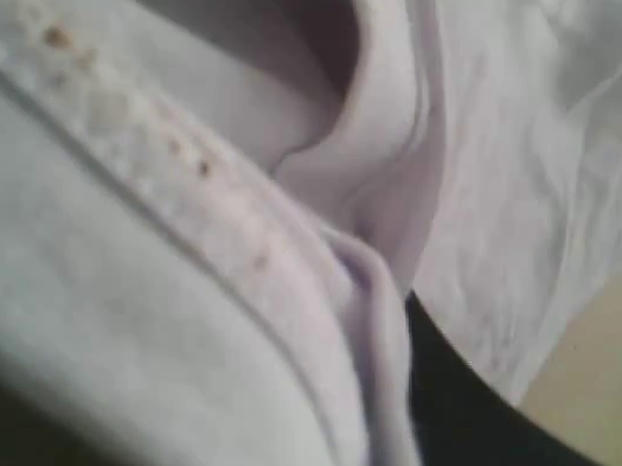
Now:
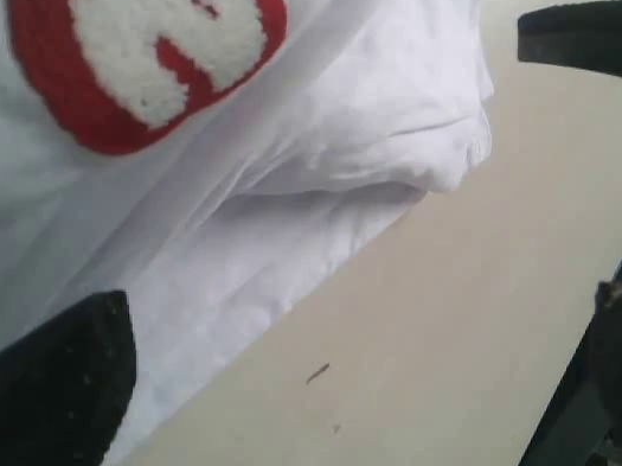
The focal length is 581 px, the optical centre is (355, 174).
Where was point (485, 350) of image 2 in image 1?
out of view
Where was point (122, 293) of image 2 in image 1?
on the gripper
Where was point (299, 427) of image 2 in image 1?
[565, 337]
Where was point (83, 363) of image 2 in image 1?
on the gripper
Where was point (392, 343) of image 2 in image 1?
[599, 315]
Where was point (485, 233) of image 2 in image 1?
out of view
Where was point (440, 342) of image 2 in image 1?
[615, 339]
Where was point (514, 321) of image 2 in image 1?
out of view
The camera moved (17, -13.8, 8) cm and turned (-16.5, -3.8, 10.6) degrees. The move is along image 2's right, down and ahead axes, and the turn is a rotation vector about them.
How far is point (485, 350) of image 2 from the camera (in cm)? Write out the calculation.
Same point in image 1: out of view, so can't triangulate
Depth ≈ 37.5 cm
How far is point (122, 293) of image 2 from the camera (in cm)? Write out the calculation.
Same point in image 1: it moves with the camera, so can't triangulate
Depth ≈ 11.4 cm
